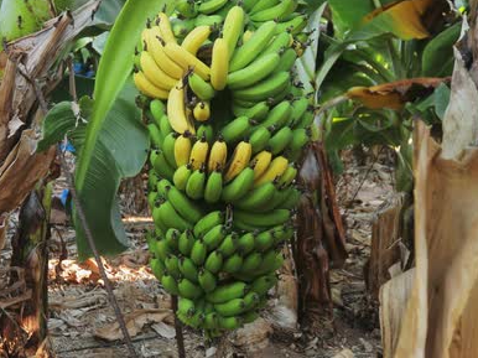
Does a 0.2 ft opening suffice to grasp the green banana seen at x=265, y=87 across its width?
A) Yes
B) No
A)

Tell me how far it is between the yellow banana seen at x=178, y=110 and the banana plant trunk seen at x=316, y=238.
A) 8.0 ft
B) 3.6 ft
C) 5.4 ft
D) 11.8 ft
C)

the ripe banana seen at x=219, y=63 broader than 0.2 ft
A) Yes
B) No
B)

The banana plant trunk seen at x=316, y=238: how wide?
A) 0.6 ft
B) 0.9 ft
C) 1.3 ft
A)

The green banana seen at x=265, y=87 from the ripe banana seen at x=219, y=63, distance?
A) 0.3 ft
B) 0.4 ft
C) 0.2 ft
B)

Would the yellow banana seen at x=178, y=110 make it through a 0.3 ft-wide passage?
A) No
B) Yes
B)

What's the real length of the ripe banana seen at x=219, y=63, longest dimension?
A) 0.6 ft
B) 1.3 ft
A)

